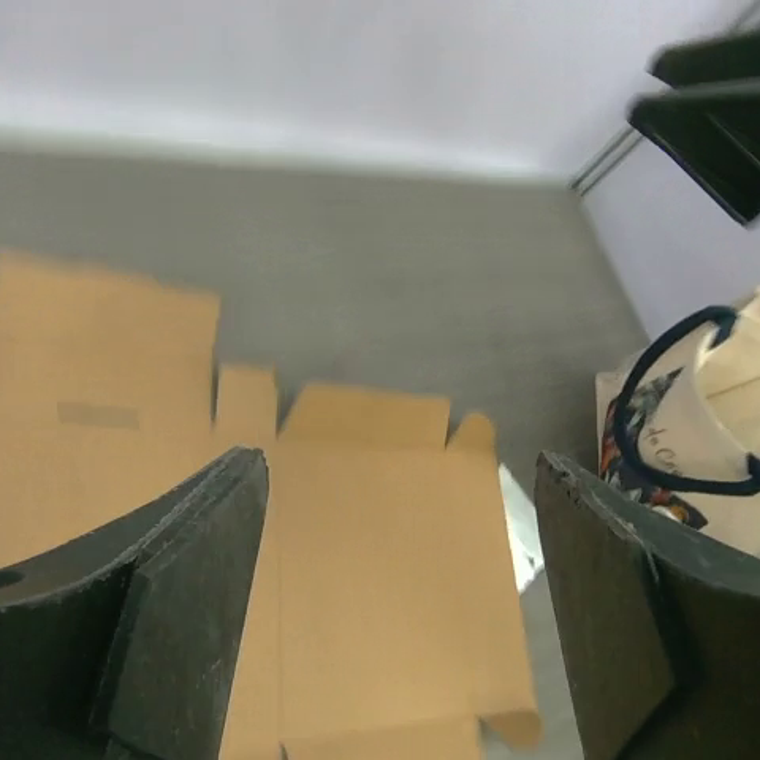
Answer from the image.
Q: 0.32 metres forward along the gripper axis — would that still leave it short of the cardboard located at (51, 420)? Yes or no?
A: No
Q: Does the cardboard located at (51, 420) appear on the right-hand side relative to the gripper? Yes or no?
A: No
